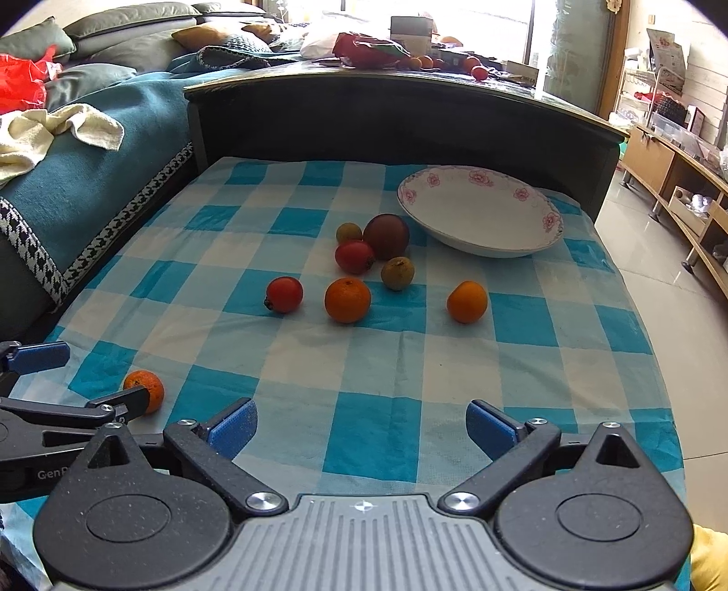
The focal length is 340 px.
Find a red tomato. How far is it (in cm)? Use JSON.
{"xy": [284, 292], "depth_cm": 24.6}
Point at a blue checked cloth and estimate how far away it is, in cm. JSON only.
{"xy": [362, 407], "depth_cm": 20.5}
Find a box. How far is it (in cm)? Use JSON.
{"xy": [400, 33], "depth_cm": 51.0}
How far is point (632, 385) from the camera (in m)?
0.201
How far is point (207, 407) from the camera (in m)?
0.199
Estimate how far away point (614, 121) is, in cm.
133.1
